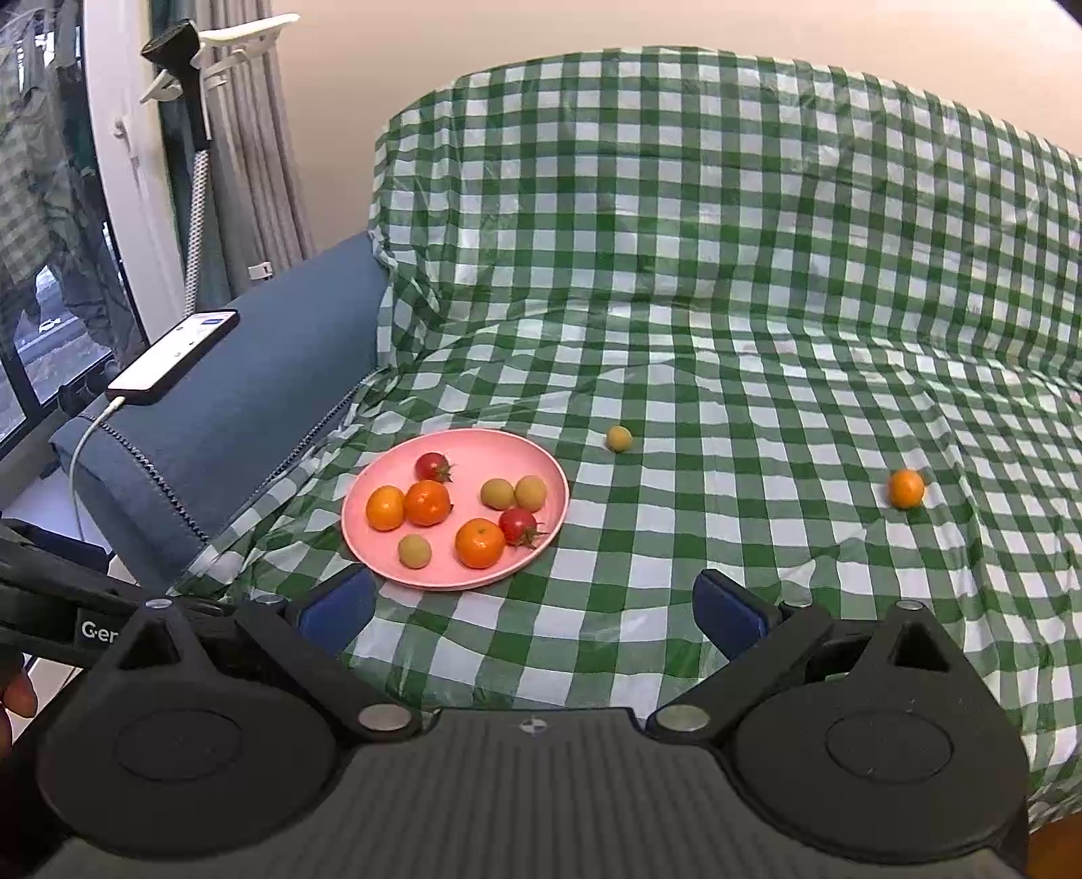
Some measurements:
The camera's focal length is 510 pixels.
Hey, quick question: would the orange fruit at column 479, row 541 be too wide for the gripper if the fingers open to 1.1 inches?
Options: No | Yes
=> Yes
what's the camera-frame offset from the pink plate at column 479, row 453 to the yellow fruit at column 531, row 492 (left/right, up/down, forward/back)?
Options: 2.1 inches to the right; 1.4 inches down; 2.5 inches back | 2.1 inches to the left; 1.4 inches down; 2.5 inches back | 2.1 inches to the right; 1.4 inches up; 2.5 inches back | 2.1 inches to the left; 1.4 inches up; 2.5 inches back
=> 2.1 inches to the right; 1.4 inches down; 2.5 inches back
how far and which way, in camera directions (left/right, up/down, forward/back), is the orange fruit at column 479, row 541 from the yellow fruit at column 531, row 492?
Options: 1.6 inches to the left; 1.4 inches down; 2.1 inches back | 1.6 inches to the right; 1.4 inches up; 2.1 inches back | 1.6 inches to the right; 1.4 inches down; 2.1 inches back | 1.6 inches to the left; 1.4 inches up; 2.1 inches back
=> 1.6 inches to the left; 1.4 inches down; 2.1 inches back
